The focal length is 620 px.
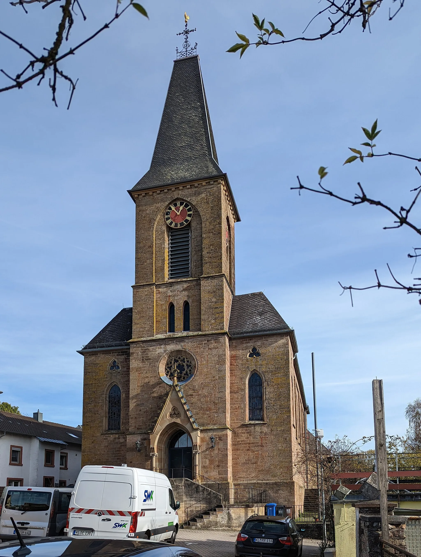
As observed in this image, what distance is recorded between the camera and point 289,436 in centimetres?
2859

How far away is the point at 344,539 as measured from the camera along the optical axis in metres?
12.1

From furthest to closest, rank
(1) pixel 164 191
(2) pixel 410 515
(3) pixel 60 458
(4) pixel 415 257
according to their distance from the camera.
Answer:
1. (3) pixel 60 458
2. (1) pixel 164 191
3. (2) pixel 410 515
4. (4) pixel 415 257

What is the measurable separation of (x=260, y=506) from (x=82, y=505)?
43.4ft

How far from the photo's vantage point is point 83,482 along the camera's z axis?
48.3ft

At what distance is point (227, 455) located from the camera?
28.2 m

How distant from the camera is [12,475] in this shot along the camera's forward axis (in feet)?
119

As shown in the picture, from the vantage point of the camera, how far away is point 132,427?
99.3 feet

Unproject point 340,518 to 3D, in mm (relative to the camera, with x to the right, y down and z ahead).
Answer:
(2538, 4670, 12031)

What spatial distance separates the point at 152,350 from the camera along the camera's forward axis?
1233 inches

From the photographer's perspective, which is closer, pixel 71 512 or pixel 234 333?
pixel 71 512

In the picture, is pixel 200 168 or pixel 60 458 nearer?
pixel 200 168

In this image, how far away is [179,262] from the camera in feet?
108

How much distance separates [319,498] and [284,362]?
28.8ft

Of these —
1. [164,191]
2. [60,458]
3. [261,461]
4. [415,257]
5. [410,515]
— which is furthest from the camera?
[60,458]

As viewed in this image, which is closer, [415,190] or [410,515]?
[415,190]

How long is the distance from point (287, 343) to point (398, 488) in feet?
31.1

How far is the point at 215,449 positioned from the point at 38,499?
1260 cm

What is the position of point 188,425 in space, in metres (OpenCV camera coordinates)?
(-1.01, 6.89, 28.91)

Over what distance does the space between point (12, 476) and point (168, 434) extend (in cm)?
1240

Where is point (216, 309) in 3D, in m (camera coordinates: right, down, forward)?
(0.30, 1.56, 31.00)

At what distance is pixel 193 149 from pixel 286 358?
13.6m

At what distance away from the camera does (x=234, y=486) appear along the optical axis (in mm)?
28578
